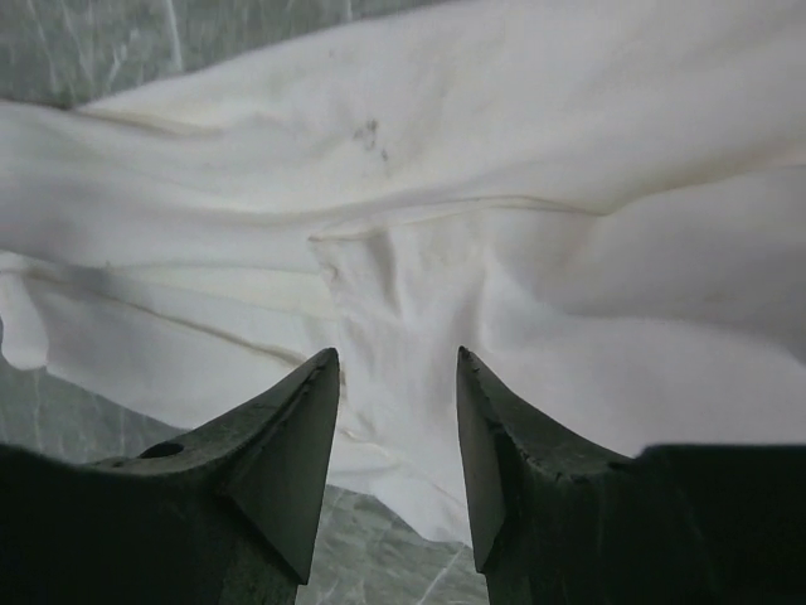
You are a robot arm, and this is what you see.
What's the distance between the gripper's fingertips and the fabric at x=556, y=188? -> 9.0 cm away.
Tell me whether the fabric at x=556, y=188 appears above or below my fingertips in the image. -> The fabric at x=556, y=188 appears above the fingertips in the image.
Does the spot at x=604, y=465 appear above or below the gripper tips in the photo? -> In the photo, the spot at x=604, y=465 is below the gripper tips.
